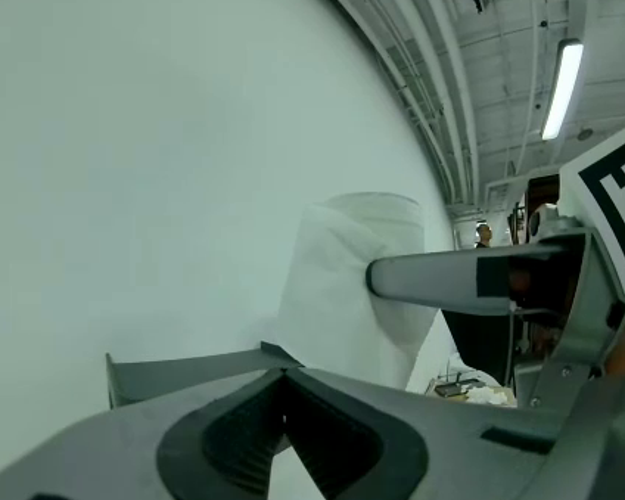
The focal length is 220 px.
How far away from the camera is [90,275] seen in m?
0.12

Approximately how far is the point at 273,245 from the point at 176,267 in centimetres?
13.5

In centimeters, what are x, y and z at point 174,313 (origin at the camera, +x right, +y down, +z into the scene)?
(-12.9, 6.0, 18.0)

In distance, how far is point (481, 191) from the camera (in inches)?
112.44

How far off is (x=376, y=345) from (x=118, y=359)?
0.675 feet

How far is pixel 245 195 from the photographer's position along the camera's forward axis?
26.3 cm

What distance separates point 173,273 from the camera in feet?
0.60

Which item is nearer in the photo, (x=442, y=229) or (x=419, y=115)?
(x=419, y=115)

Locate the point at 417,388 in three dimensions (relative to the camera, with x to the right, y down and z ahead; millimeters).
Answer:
(488, 607, 866)

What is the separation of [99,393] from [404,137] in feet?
5.17

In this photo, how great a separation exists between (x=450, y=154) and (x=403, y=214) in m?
2.62

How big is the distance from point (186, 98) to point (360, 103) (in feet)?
2.22

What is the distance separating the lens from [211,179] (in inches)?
8.85

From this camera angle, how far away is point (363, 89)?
784 millimetres

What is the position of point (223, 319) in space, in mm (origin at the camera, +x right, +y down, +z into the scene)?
(-96, 76, 222)

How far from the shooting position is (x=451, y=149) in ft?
6.66

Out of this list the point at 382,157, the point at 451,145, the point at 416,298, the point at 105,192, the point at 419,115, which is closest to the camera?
the point at 416,298

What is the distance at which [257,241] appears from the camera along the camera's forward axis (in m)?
0.27

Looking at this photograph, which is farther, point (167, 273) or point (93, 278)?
point (167, 273)

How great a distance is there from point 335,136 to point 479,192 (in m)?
3.41

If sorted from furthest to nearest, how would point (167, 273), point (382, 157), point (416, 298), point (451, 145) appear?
1. point (451, 145)
2. point (382, 157)
3. point (167, 273)
4. point (416, 298)

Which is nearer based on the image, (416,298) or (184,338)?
(416,298)

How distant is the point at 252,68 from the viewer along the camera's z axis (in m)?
0.29
